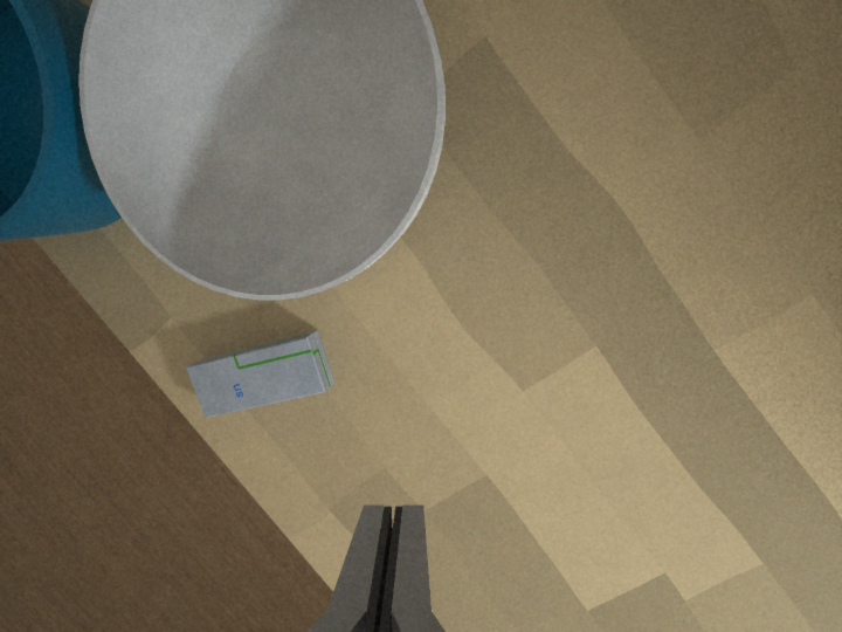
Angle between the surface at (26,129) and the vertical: 90 deg
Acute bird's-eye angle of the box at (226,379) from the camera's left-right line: 16 deg
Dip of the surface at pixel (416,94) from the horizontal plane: 47 deg
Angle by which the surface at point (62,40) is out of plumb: 1 deg
